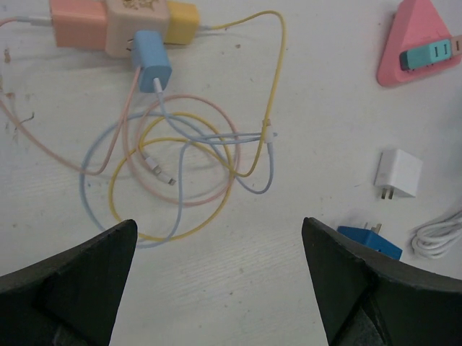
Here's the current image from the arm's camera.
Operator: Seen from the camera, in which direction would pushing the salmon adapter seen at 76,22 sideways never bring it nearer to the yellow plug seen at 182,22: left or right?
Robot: Left
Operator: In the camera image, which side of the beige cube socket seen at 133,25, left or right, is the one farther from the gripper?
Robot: Left
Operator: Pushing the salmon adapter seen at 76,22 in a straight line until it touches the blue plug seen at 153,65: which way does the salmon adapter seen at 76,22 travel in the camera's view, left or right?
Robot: Right
